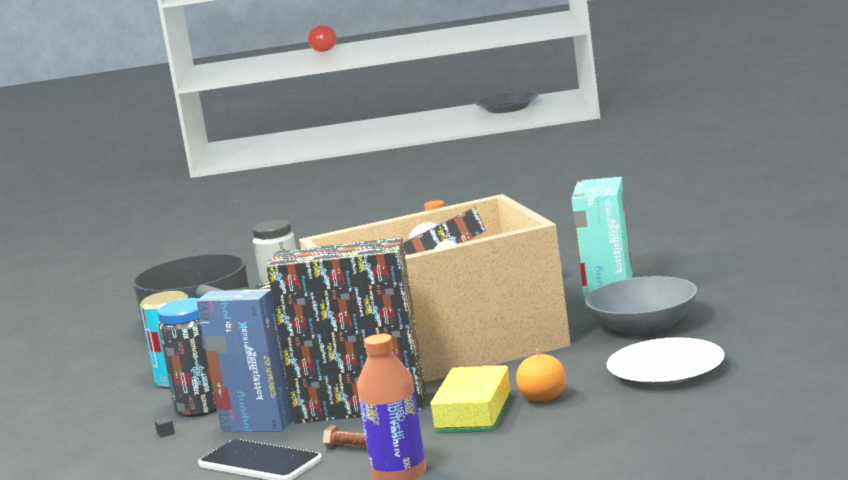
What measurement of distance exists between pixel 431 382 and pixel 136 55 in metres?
3.220

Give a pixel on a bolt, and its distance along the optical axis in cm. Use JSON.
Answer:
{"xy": [342, 438], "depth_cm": 194.4}

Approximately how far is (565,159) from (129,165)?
1.083m

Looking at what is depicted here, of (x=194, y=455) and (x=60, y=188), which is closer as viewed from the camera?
(x=194, y=455)

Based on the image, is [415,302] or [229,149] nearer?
[415,302]

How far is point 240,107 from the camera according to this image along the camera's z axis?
4.202 m

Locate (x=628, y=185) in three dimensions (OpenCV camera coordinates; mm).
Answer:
(366, -98, 2923)

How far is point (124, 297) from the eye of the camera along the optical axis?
269.8 centimetres

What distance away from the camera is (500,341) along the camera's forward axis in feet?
7.048

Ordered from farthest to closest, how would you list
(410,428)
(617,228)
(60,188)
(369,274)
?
(60,188) > (617,228) > (369,274) > (410,428)

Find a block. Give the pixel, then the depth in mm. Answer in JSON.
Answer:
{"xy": [164, 427], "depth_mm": 2071}

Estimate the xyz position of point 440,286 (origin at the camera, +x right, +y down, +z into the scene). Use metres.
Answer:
(0.021, 0.060, 2.105)

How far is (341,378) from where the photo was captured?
2029 millimetres

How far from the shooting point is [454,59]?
4.434 meters

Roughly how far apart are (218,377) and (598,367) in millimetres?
483

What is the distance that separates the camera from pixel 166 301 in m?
2.218

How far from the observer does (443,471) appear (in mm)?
1850

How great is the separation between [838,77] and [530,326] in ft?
5.374

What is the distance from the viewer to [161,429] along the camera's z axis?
206.9 centimetres
